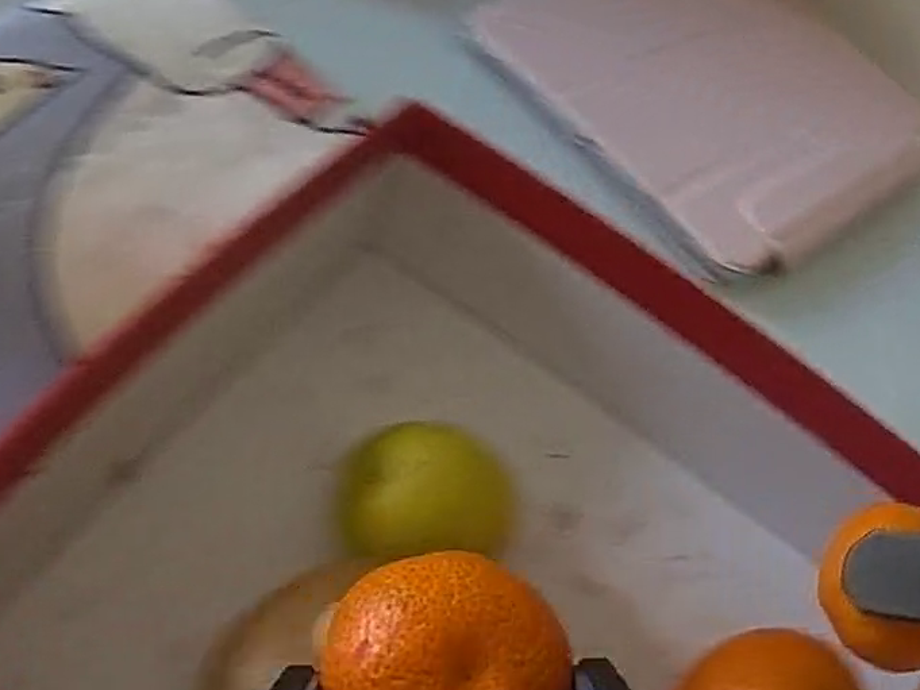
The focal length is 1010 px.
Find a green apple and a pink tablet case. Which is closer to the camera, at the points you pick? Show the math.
Green apple: at (419, 486), depth: about 25.0 cm
Pink tablet case: at (701, 120), depth: about 44.5 cm
Comparison: 25.0 < 44.5
Closer to the camera: green apple
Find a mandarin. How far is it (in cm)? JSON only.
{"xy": [445, 674], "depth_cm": 12.9}
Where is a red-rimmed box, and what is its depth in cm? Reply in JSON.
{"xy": [65, 390], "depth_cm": 21.0}
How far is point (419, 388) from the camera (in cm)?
31.3
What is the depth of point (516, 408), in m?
0.319
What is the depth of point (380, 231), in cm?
32.6
